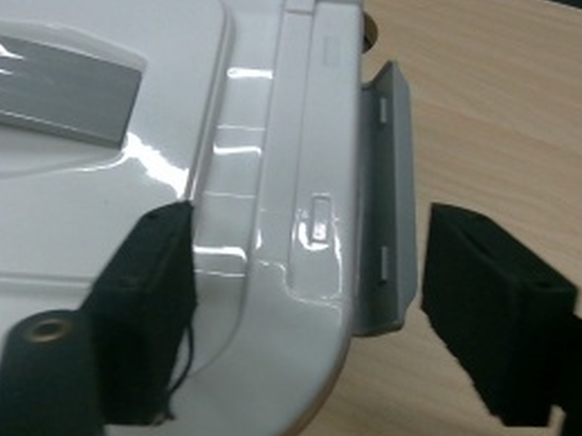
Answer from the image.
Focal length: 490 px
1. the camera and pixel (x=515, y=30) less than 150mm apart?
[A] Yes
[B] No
[B] No
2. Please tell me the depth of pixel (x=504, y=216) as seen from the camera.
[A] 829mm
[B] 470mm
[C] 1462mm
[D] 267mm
[D] 267mm
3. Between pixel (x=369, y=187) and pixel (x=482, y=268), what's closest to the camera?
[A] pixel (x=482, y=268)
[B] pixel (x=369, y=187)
[A] pixel (x=482, y=268)
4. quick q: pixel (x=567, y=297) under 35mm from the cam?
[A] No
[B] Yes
[A] No
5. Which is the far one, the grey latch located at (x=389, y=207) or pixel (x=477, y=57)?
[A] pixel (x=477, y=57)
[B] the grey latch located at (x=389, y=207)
[A] pixel (x=477, y=57)
